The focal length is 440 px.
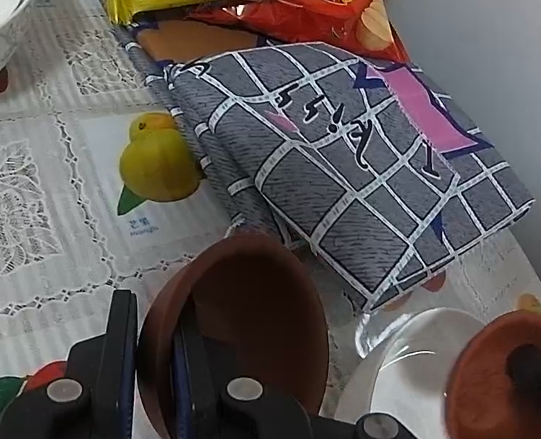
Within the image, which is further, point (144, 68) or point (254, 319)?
point (144, 68)

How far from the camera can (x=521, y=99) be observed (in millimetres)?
455

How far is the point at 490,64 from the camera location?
473 mm

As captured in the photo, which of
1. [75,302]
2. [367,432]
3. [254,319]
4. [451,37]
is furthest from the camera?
[451,37]

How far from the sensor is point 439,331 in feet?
0.714

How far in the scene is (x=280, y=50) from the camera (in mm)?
309

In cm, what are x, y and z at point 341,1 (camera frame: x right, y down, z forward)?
(7.4, -19.1, 36.2)

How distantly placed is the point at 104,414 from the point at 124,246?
6.54 inches

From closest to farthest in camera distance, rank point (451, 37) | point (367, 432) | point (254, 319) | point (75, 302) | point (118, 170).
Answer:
point (367, 432), point (254, 319), point (75, 302), point (118, 170), point (451, 37)

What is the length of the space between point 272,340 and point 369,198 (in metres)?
0.154

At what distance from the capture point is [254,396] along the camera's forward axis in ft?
0.253

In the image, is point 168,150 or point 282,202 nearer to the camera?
point 282,202

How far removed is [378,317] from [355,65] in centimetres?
18.4

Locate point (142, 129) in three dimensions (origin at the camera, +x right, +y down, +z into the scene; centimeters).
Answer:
(-7.8, -5.6, 26.4)

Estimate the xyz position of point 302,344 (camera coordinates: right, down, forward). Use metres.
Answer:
(0.012, 0.040, 0.139)

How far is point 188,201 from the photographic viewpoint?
260 millimetres

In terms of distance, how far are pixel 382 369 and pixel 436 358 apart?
46mm

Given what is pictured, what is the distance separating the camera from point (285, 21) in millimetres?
356

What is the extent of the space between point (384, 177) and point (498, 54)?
0.306 metres

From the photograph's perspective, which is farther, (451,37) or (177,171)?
(451,37)

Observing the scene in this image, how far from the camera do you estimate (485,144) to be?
362 mm

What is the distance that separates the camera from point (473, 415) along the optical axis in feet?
0.534

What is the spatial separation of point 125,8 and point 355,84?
0.603 feet
